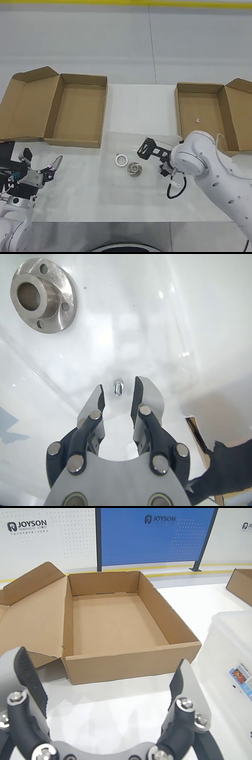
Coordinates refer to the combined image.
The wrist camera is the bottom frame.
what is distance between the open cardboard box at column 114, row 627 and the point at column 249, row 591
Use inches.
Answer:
It's about 16.8 in.
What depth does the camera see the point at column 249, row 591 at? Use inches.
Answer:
That's 20.6 in.
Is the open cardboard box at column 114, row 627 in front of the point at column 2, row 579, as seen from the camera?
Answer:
Yes
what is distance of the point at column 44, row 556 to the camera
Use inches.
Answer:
67.5 in.
